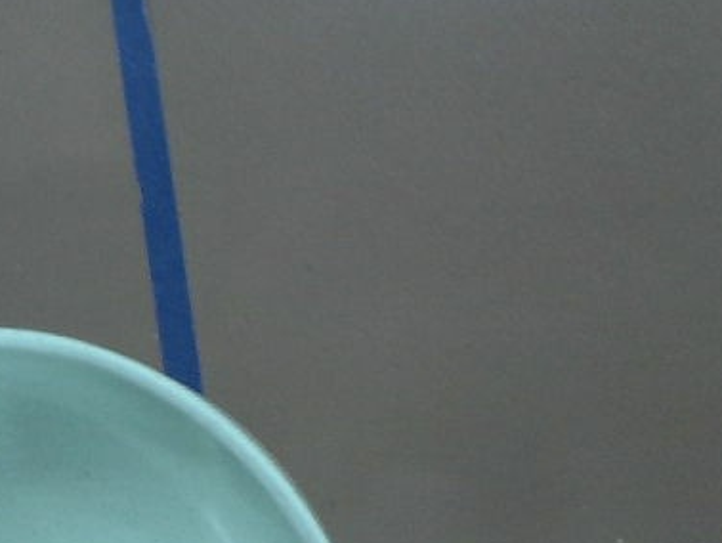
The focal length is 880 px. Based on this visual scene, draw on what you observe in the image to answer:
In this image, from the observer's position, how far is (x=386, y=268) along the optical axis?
25.2cm

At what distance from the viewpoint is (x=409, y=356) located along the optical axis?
0.25m

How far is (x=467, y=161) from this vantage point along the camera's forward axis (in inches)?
9.75

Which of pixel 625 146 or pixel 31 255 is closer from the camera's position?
pixel 625 146

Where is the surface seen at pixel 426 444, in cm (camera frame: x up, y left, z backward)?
(-4.9, -1.8, -25.4)

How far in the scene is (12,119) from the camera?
0.26 meters

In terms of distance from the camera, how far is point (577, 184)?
0.24 m

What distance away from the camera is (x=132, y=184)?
26.0 centimetres

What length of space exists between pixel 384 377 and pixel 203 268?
62 mm

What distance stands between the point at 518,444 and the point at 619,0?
0.12 metres

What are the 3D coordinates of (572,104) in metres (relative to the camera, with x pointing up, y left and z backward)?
(0.046, -0.057, -0.243)

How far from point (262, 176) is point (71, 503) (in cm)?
11.0

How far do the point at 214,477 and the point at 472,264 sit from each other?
10.0 cm

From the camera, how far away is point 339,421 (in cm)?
25.7

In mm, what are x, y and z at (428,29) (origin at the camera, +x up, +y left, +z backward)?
(68, -19, -246)

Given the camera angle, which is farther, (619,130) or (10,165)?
(10,165)

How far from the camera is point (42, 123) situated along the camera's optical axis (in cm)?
26.2

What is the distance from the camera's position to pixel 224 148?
0.839ft

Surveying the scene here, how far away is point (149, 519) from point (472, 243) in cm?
11.6

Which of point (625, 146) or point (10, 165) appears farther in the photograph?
point (10, 165)

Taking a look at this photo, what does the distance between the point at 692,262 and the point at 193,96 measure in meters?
0.15
